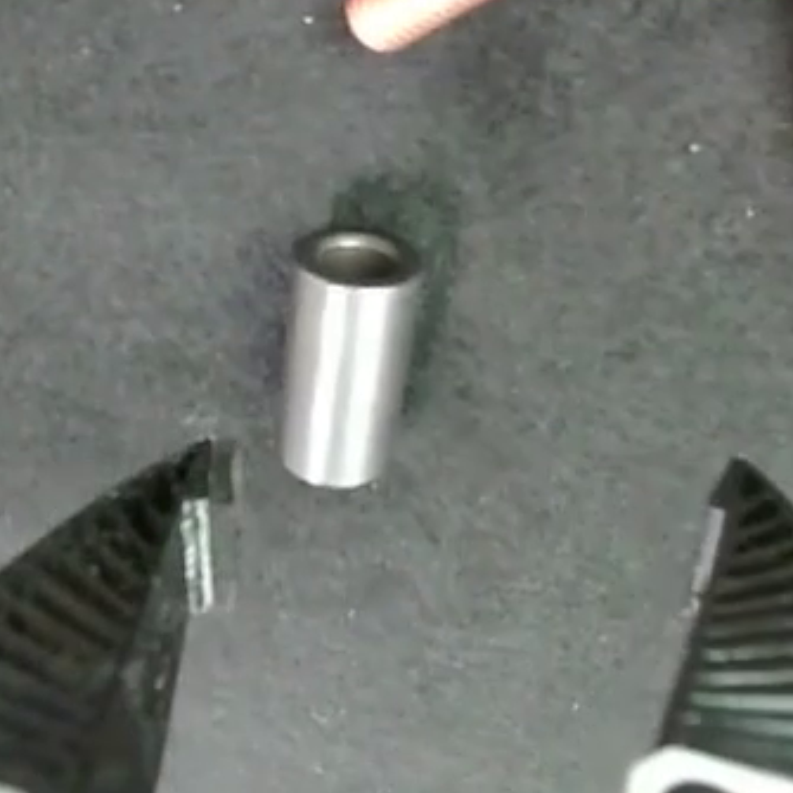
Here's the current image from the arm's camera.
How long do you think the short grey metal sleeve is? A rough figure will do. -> 4 centimeters
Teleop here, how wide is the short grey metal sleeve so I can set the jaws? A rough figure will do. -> 2 centimeters
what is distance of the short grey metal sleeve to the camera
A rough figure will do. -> 14 centimeters
